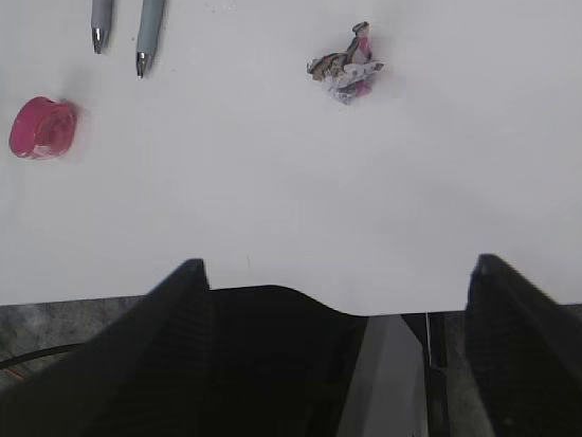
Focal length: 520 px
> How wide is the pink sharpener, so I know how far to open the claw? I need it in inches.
1.5
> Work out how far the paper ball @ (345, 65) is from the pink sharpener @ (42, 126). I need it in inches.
8.0
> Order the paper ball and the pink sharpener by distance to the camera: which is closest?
paper ball
